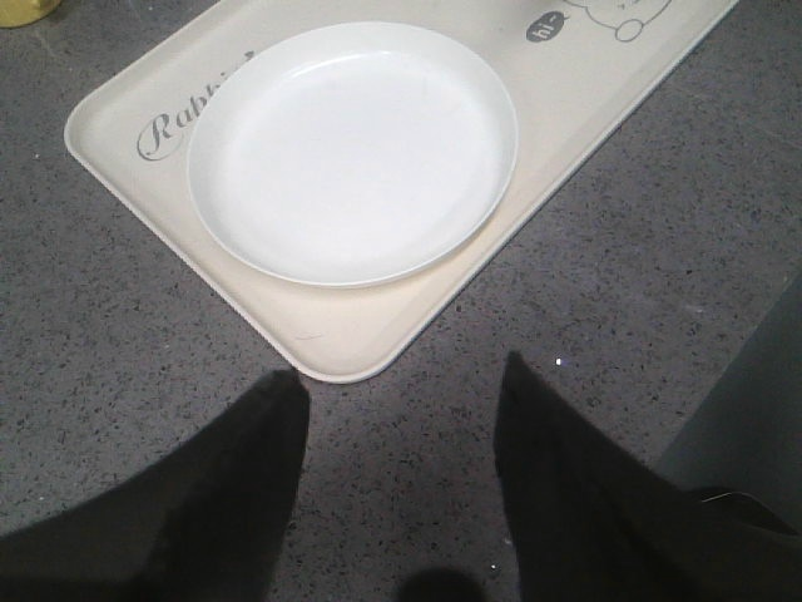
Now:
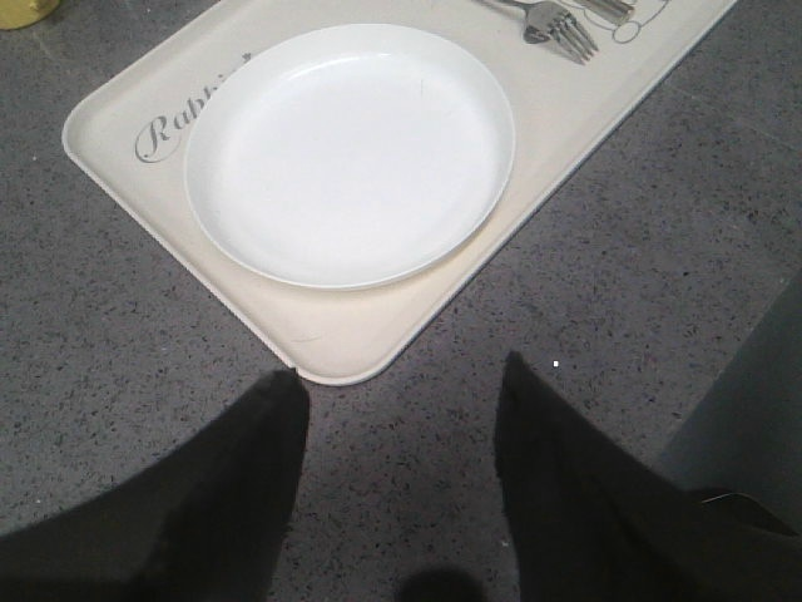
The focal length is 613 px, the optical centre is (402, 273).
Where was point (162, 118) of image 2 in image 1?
[164, 116]
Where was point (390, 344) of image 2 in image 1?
[393, 342]
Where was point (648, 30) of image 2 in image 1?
[650, 29]
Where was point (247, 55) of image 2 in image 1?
[249, 53]
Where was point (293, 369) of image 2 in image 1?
[294, 368]
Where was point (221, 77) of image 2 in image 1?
[223, 75]
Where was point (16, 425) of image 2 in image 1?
[19, 423]
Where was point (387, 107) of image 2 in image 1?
[390, 105]
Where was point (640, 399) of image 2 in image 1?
[644, 397]
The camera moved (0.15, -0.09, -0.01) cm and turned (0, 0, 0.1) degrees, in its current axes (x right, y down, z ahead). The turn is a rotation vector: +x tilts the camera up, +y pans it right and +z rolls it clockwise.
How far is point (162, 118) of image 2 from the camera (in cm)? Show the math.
Same point in image 1: (164, 116)
Lens distortion: small
Without the rotation = (164, 116) rotated by (0, 0, -0.1) degrees = (164, 116)
Disparity in x = 164 - 162 = 2 px, too small to triangulate
Estimated depth ~ 38.9 cm
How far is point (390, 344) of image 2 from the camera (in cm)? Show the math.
Same point in image 1: (393, 342)
Lens distortion: small
Without the rotation = (393, 342) rotated by (0, 0, -0.1) degrees = (393, 342)
Disparity in x = 393 - 390 = 3 px, too small to triangulate
Estimated depth ~ 30.0 cm
